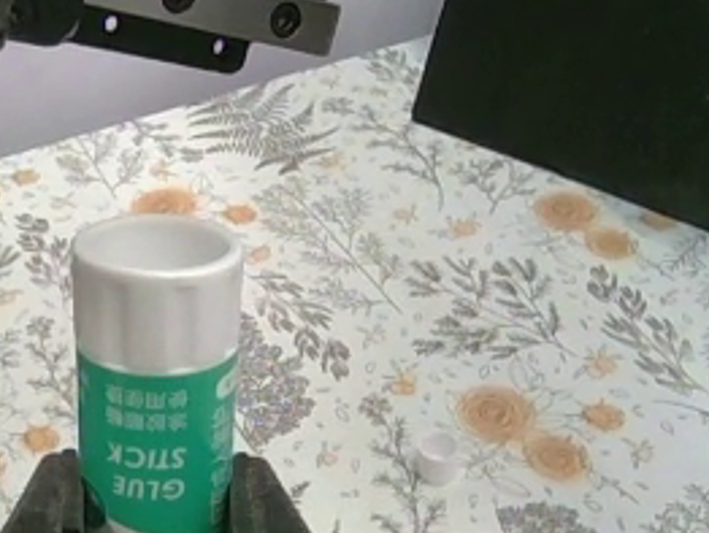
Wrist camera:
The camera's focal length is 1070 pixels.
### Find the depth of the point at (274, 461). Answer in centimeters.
Maybe 56 centimeters.

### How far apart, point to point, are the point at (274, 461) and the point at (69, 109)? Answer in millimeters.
approx 400 millimeters

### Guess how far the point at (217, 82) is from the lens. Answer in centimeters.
Roughly 88 centimeters from the viewpoint.

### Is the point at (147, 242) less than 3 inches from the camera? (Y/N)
N

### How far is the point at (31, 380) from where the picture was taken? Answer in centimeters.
Approximately 61 centimeters.

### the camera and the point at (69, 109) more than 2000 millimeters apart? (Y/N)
N

